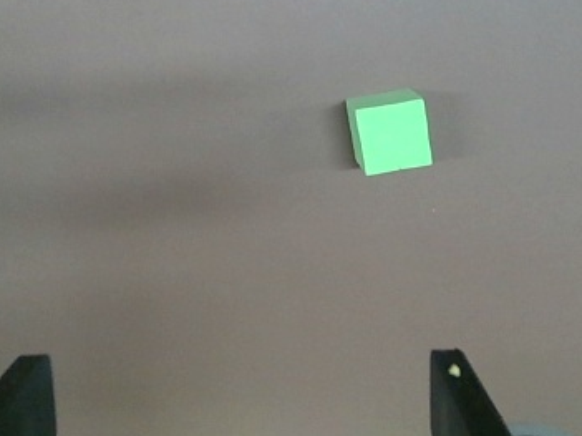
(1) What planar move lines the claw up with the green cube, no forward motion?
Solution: 10.0 cm right, 1.8 cm up.
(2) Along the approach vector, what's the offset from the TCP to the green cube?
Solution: About 38.7 cm.
